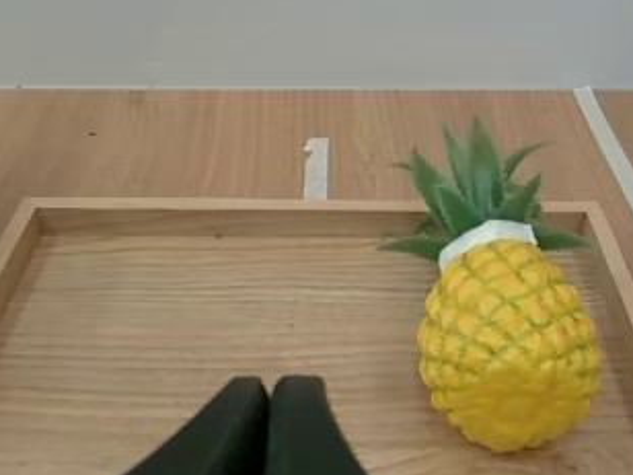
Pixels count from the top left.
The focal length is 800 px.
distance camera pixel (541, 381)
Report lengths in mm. approximately 238 mm
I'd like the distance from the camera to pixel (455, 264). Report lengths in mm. approximately 278 mm
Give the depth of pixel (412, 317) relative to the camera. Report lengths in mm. approximately 324 mm
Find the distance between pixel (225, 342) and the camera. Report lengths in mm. approximately 316 mm
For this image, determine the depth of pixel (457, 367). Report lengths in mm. approximately 249 mm
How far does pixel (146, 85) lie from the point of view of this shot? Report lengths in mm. approximately 500 mm
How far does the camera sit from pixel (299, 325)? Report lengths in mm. approximately 322 mm
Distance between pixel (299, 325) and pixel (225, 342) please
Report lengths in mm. approximately 30 mm
